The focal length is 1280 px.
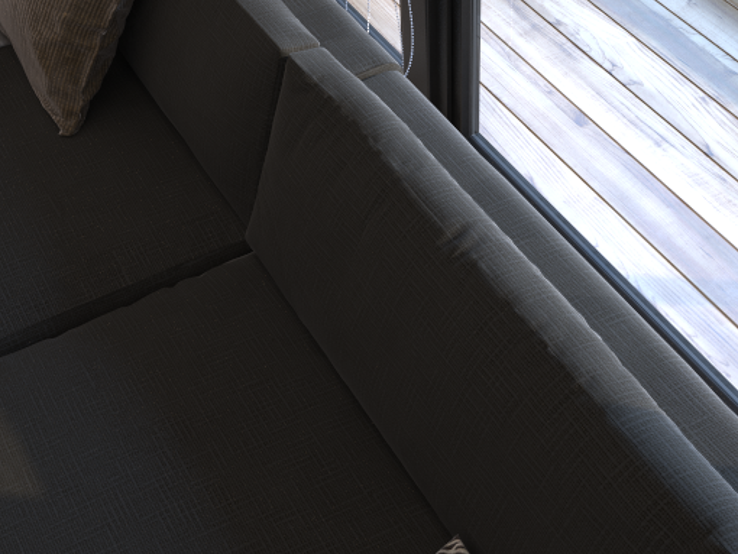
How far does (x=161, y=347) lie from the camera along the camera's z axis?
1906 millimetres

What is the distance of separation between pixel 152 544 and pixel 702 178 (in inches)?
39.1

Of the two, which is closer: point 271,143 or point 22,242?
point 271,143

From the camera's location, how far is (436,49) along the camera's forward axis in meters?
2.57

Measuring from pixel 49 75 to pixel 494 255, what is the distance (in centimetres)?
101

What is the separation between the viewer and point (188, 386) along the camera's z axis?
1.85 meters

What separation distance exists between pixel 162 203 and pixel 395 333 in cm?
63

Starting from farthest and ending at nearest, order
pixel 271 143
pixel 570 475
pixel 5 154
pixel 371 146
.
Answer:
pixel 5 154
pixel 271 143
pixel 371 146
pixel 570 475

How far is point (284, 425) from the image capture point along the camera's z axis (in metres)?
1.80

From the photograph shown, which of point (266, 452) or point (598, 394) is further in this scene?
point (266, 452)

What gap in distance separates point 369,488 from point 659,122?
0.76 meters

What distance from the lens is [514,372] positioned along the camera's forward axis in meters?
1.51

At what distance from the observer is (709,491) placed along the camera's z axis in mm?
1341

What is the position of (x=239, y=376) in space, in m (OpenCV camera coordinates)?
(-0.19, 0.14, 1.86)

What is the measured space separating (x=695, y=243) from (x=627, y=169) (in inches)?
6.9

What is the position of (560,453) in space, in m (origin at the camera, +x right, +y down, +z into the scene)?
(0.21, 0.19, 1.44)

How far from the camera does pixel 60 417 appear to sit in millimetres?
1819

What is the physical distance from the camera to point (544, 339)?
1.49 metres

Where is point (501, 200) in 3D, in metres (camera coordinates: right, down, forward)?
(0.18, -0.11, 1.78)

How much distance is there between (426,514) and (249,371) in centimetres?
34

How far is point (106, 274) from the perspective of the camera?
204 centimetres

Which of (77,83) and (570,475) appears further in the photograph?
(77,83)

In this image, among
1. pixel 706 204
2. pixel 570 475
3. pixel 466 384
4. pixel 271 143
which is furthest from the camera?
pixel 706 204
